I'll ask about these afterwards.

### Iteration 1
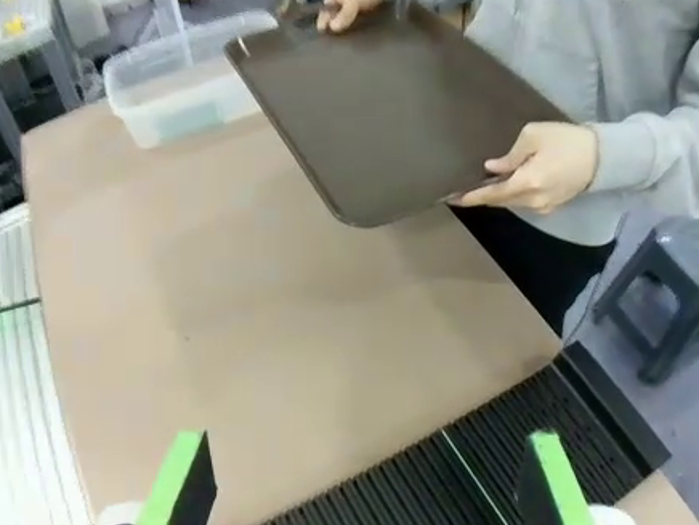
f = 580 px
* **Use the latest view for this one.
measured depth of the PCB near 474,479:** 57.1 cm.

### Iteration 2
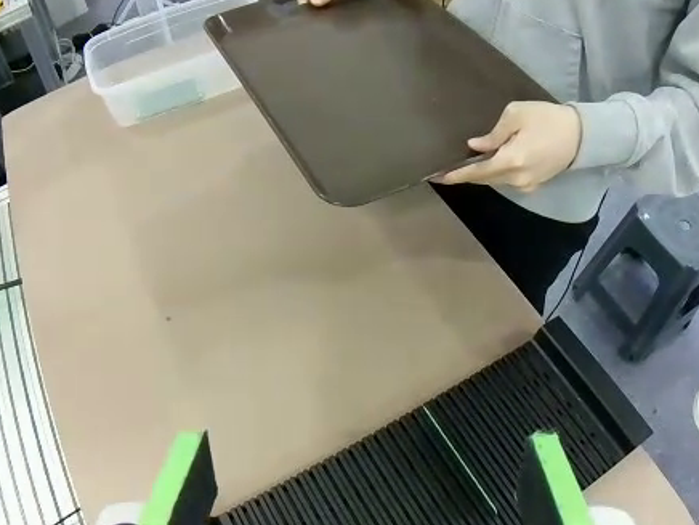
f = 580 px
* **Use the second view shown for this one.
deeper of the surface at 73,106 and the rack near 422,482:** The surface at 73,106.
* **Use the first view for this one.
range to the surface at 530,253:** 84.7 cm.
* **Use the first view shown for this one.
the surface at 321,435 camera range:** 62.9 cm.
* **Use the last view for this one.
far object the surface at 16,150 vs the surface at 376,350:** The surface at 16,150.
